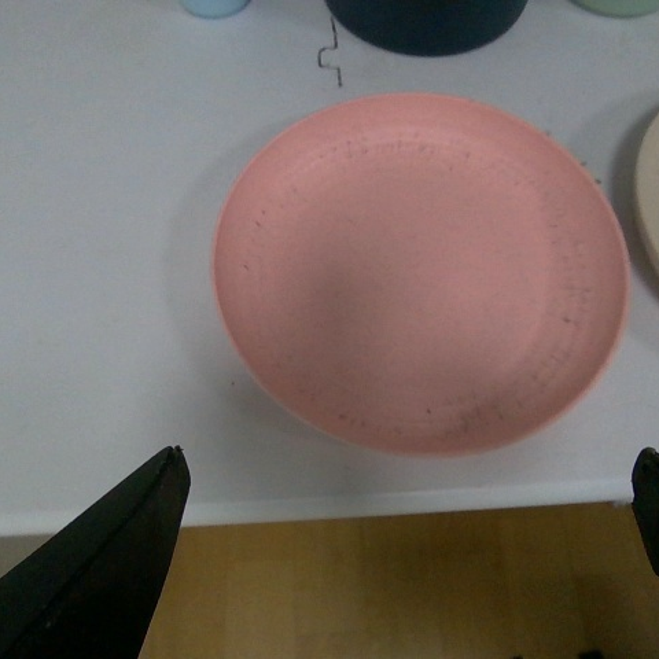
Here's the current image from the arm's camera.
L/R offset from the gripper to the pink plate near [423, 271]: Right by 3.6 cm.
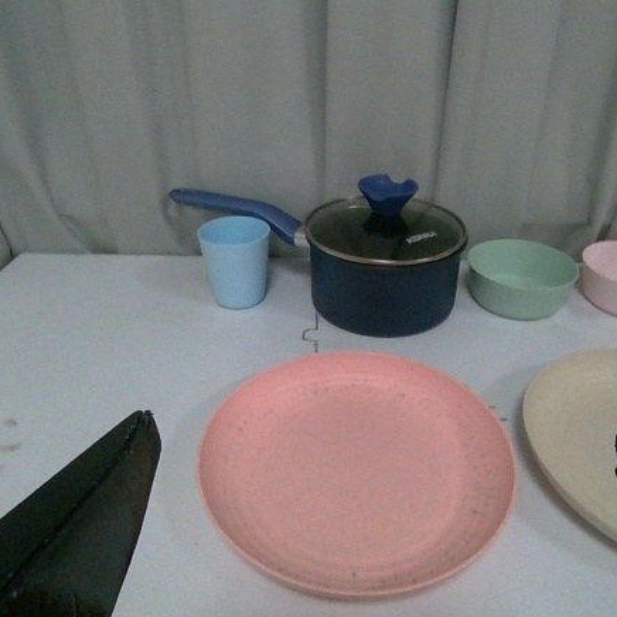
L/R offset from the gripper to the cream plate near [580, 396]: Right by 21.1 cm.
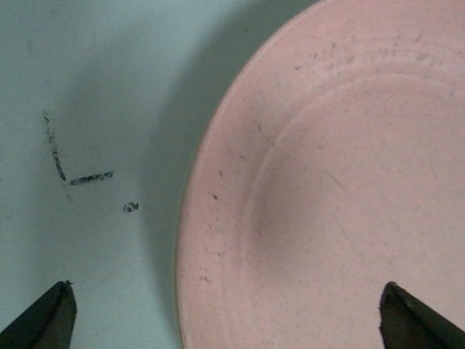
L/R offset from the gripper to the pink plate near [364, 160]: Right by 6.9 cm.
